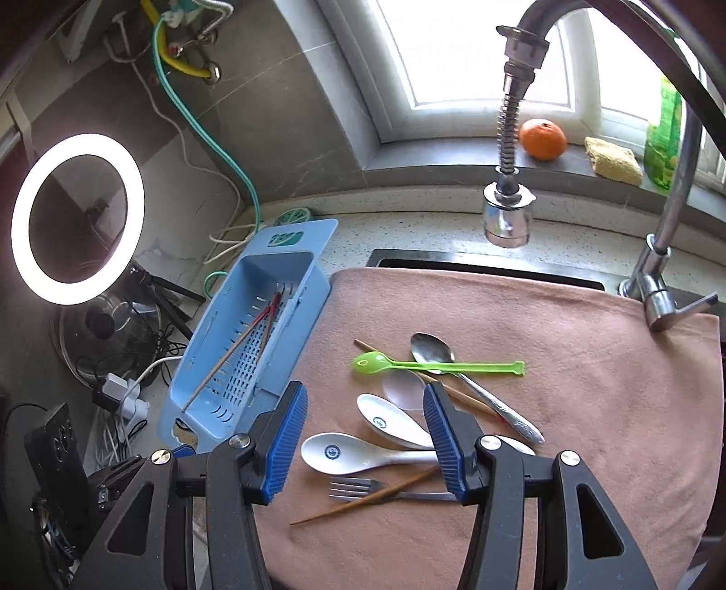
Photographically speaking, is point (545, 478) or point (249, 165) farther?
point (249, 165)

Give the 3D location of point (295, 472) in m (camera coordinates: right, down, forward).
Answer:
(-0.073, 0.165, 0.256)

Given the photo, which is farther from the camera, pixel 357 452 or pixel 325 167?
pixel 325 167

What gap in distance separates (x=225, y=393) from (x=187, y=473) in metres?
0.37

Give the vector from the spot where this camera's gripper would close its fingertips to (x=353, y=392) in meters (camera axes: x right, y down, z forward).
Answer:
(-0.013, 0.044, 0.158)

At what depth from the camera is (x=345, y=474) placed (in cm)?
24.0

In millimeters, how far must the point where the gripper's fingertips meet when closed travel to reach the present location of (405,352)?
167

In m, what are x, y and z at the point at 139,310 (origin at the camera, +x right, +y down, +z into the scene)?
(-0.584, -0.014, 0.555)

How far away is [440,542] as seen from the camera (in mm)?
177

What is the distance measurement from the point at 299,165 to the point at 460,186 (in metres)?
0.30

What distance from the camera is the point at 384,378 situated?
0.916 feet

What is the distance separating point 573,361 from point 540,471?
21.0cm

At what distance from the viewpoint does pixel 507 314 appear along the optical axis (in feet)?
0.88

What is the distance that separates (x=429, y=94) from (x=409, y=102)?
4.2cm

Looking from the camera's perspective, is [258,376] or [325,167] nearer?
[258,376]

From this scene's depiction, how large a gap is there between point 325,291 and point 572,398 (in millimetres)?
328

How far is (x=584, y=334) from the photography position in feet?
0.72

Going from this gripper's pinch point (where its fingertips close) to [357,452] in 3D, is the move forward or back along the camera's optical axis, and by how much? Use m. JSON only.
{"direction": "forward", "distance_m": 0.115}

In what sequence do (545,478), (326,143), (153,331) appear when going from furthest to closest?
1. (153,331)
2. (326,143)
3. (545,478)

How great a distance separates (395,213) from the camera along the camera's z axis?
484 mm

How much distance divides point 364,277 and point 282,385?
0.568ft

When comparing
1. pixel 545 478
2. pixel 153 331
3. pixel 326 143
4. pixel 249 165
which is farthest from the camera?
pixel 153 331

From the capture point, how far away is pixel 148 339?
1.817 feet

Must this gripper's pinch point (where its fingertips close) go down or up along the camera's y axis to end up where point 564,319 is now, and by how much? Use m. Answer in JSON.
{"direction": "up", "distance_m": 0.033}

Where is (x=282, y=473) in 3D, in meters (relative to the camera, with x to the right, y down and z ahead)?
(-0.026, 0.050, 0.076)

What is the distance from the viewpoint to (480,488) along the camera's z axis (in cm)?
6.2

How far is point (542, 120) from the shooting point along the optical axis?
0.27 meters
